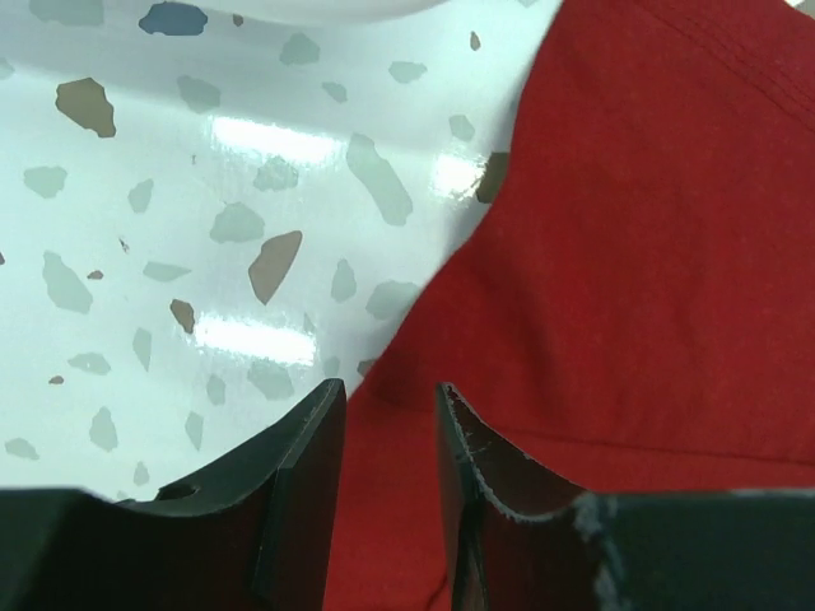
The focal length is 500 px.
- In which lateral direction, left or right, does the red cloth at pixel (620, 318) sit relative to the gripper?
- right
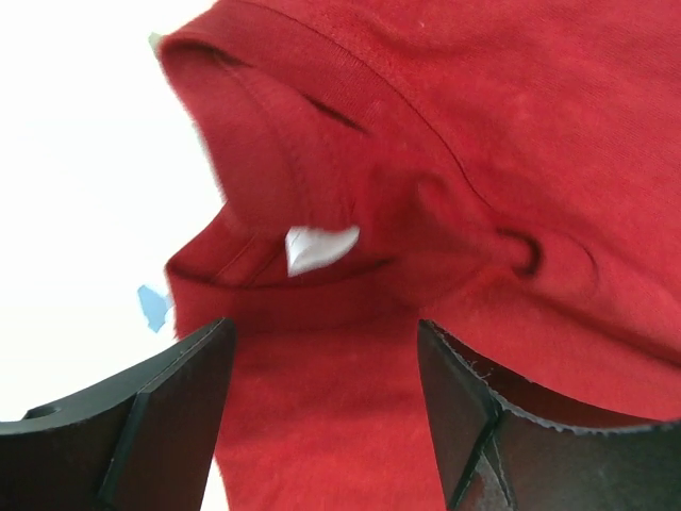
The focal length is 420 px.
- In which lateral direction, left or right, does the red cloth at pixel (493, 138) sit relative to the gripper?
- right
